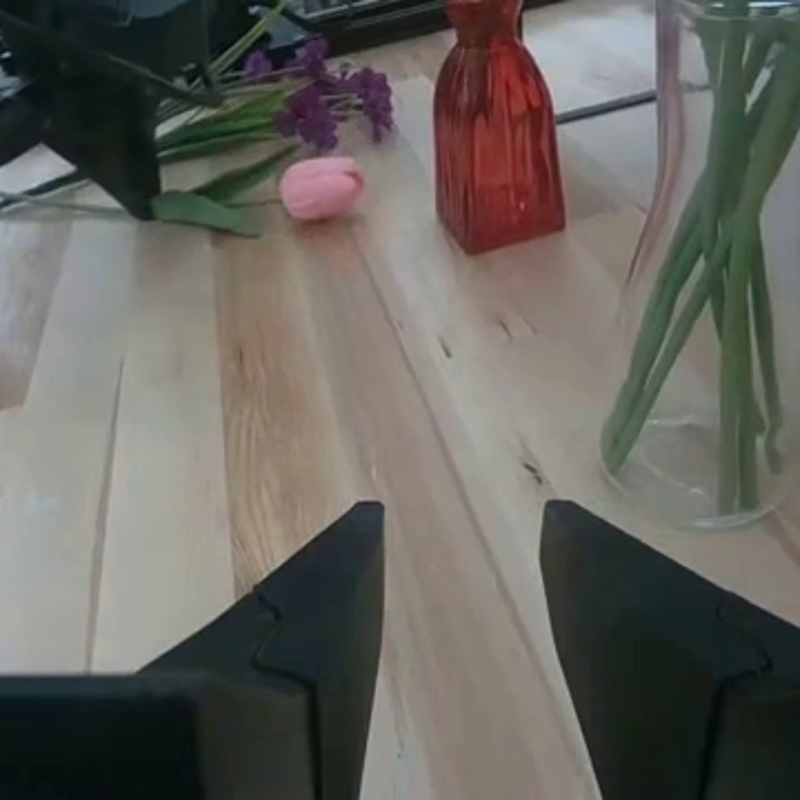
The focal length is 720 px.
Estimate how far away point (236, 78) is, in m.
0.539
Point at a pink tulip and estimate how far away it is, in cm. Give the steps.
Pixel: (321, 181)
Opposite edges: (281, 188), (363, 188)
Apparent span = 363 − 281 = 82 px
Real span ≈ 4.5 cm
Depth = focal length × real span / apparent span = 720 × 4.5 / 82 = 39.5 cm
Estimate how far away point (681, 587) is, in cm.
7.5
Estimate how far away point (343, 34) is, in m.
0.631
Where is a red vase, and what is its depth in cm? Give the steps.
Pixel: (494, 123)
Opposite edges: (436, 127), (554, 124)
Apparent span = √((554 − 436)² + (127 − 124)²) = 118 px
Real span ≈ 5.4 cm
Depth = focal length × real span / apparent span = 720 × 5.4 / 118 = 32.9 cm
